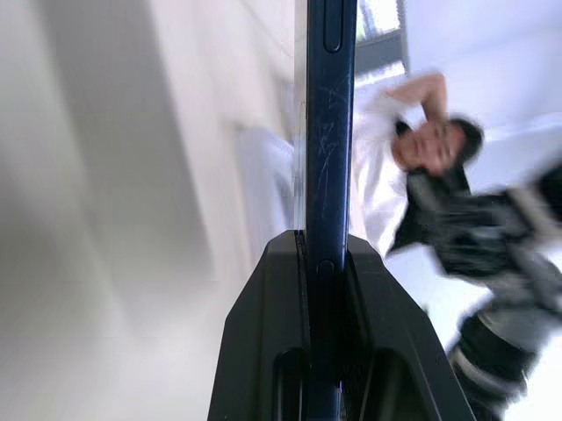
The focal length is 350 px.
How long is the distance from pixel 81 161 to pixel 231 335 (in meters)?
0.100

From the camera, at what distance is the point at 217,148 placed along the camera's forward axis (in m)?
0.224

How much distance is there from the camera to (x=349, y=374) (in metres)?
0.069

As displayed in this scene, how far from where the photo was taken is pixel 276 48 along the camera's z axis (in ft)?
1.285

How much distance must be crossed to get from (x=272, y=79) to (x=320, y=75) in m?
0.312

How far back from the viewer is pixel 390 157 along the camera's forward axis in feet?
3.424

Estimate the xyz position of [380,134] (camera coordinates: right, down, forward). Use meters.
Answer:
(0.299, -0.235, 1.067)

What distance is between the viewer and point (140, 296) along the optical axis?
138mm

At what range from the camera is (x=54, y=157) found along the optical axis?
0.384 feet

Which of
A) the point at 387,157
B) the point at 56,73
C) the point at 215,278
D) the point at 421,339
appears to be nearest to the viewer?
the point at 421,339

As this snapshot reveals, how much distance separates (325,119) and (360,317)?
39 millimetres

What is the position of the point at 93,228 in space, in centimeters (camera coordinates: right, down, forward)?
(-6.9, 0.6, 12.5)

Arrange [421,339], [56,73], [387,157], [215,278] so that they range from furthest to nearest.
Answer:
[387,157] > [215,278] > [56,73] > [421,339]

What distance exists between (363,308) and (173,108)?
163 millimetres

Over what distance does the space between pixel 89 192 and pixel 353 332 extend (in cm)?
10.8

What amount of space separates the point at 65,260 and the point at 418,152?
3.385 feet

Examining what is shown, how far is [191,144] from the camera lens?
0.650ft

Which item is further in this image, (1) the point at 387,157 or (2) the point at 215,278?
(1) the point at 387,157

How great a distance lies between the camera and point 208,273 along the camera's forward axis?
18.5 centimetres

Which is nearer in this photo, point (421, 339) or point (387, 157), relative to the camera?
point (421, 339)

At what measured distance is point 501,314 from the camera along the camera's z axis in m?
0.284

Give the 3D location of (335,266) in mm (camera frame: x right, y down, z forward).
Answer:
(11, 12, 73)
